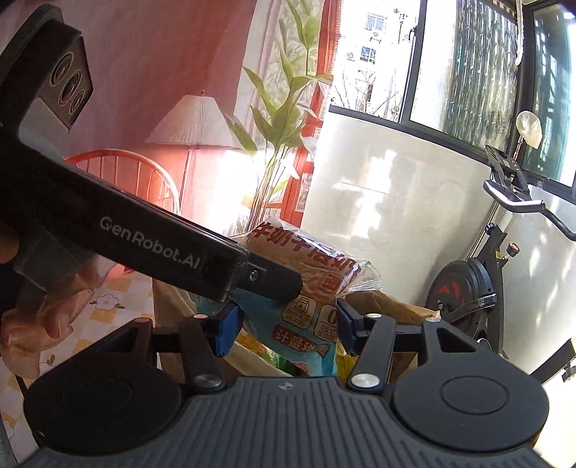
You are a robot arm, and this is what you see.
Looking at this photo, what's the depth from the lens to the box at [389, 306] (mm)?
About 315 millimetres

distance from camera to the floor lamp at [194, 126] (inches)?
About 22.0 inches

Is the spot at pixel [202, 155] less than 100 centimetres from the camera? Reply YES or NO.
YES

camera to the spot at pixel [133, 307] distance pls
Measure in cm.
About 48.7 centimetres

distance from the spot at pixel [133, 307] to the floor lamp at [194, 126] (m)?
About 0.423 metres

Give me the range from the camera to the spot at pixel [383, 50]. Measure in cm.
About 103.7 centimetres

